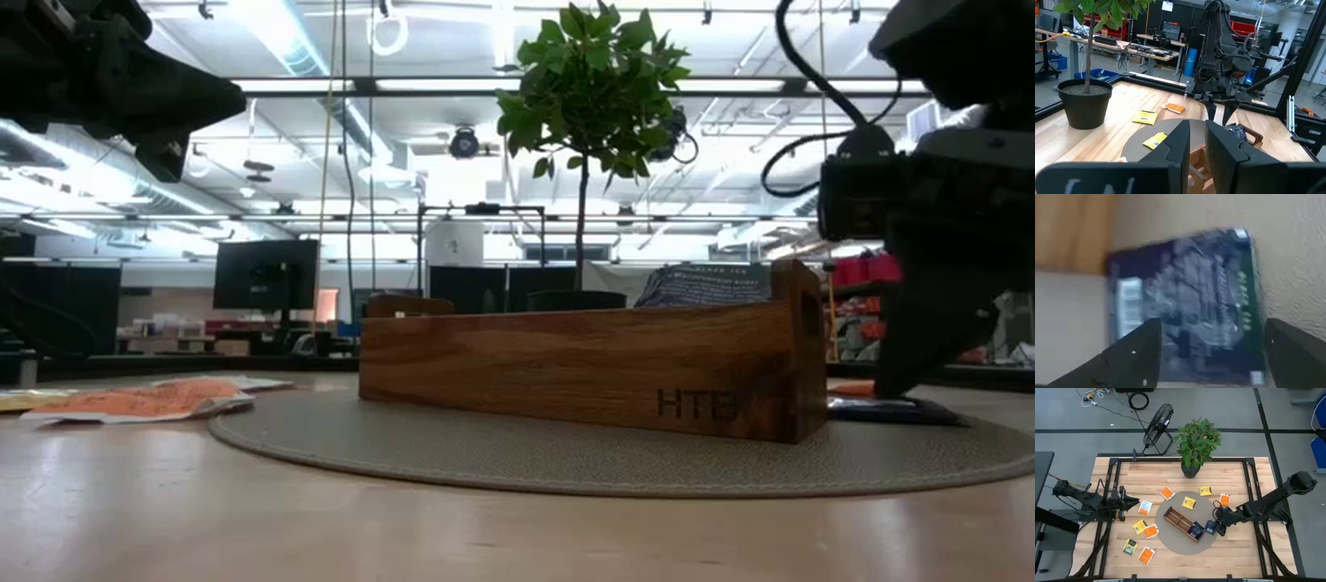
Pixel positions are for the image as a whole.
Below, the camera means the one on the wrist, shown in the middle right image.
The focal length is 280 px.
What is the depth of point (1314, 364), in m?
0.073
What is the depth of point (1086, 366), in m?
0.066
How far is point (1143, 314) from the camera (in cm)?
12.6
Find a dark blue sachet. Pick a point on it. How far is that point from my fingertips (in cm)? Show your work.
Where the fingertips would meet: pixel (1216, 329), depth ≈ 10.9 cm
Dark blue sachet: pixel (1185, 302), depth ≈ 11.9 cm
Ahead = object depth - fingertip depth = 11.9 - 10.9 = 1.0 cm
Right of the fingertips ≈ -1.2 cm
Down from the fingertips ≈ -1.0 cm
Total distance = sqrt(ahead^2 + right^2 + down^2) = sqrt(1.0^2 + (-1.2)^2 + (-1.0)^2) = 1.9 cm
